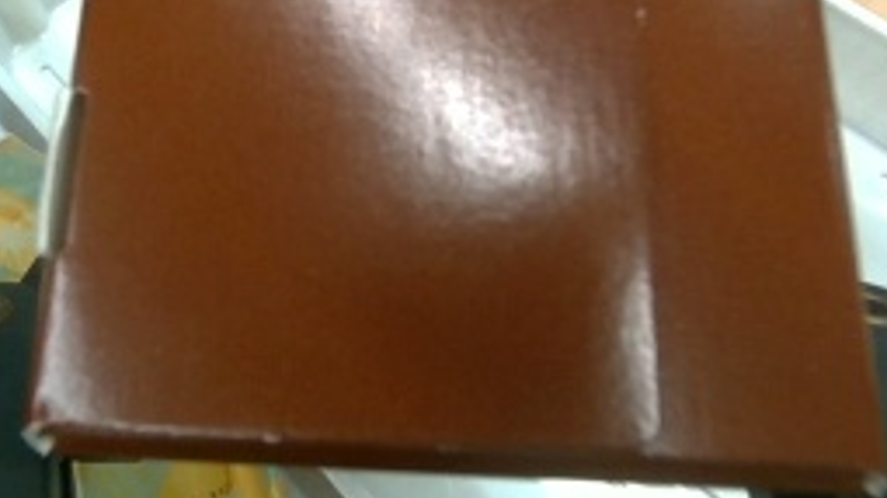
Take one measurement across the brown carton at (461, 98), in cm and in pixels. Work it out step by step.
True span ≈ 6.3 cm
Edges: (75, 81), (833, 115)
Apparent span = √((833 − 75)² + (115 − 81)²) = 759 px
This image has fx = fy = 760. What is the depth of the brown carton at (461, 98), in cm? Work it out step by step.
Depth = focal length × true span ÷ apparent span = 760 × 6.3 ÷ 759 = 6.3 cm
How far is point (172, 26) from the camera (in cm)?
6.5
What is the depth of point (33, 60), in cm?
28.4
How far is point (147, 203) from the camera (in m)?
0.062
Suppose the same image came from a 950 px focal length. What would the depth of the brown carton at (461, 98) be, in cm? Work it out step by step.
Depth = focal length × true span ÷ apparent span = 950 × 6.3 ÷ 759 = 7.9 cm
